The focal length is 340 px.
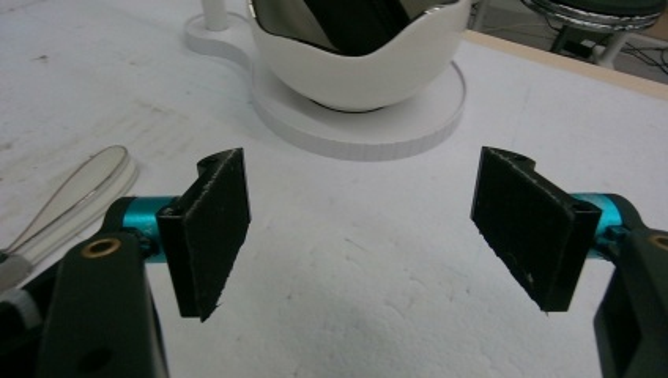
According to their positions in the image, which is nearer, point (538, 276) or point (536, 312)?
point (538, 276)

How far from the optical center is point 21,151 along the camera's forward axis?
0.215m

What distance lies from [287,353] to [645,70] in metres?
2.211

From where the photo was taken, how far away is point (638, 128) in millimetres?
262

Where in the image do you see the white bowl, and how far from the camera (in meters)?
(355, 63), 0.177 meters

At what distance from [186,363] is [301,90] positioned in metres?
0.155

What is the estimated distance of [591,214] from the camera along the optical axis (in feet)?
0.243

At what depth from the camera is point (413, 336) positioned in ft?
0.502

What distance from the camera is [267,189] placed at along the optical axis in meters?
0.204

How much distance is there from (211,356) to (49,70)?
0.278 m

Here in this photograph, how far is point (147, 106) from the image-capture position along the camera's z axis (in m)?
0.250

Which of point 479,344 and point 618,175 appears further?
point 618,175

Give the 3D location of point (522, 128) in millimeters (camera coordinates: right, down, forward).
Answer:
(141, -45, 255)

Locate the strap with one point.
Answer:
(74,192)

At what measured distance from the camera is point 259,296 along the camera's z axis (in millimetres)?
162

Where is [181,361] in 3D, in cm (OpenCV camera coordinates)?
(-6.3, 7.2, 14.2)

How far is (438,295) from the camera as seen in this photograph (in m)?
0.166

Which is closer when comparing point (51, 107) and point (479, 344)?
point (479, 344)

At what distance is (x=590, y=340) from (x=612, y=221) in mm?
110
